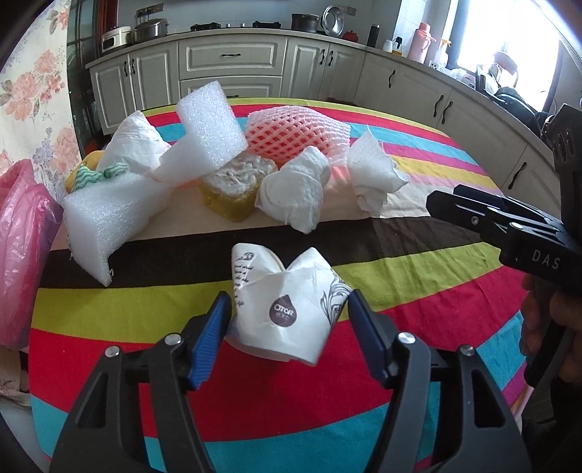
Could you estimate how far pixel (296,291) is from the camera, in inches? 4.1 inches
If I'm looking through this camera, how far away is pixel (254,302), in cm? 10.3 centimetres
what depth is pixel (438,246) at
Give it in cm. 20.1 centimetres
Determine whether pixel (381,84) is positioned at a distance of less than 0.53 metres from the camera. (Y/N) N
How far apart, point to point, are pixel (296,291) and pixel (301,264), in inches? 0.7 inches
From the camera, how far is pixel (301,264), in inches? 4.6 inches
